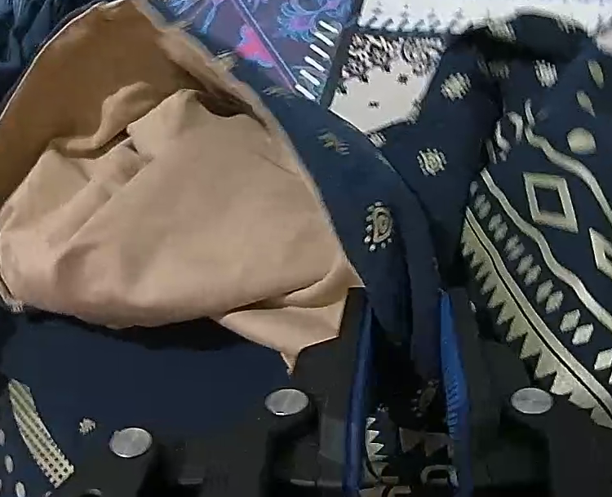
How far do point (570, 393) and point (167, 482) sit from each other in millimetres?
82

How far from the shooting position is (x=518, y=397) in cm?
7.8

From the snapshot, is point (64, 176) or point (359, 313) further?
point (64, 176)

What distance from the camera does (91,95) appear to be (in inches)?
9.46

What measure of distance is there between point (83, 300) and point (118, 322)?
0.019m

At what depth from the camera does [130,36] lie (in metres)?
0.212

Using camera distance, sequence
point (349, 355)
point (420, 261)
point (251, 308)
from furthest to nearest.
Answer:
point (251, 308) → point (420, 261) → point (349, 355)

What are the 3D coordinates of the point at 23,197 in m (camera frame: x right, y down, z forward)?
(-0.156, -0.023, 0.244)

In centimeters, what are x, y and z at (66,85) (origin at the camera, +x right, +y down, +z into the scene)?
(-13.1, -8.1, 23.7)

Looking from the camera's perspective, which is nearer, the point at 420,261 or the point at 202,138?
the point at 420,261

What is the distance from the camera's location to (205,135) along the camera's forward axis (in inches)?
7.64

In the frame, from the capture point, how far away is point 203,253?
0.186 meters

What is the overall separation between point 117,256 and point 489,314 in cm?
14.5

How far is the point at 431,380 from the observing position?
108 millimetres

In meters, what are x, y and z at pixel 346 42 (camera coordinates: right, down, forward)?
(0.022, -0.123, 0.283)

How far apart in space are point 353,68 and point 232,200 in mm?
137

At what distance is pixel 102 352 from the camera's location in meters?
0.225

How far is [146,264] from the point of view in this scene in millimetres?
193

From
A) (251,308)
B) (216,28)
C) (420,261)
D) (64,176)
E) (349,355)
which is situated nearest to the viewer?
(349,355)

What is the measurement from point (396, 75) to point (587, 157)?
6.58 inches

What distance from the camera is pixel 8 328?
0.260 m

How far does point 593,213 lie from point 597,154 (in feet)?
0.070

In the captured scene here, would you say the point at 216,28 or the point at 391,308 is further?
the point at 216,28
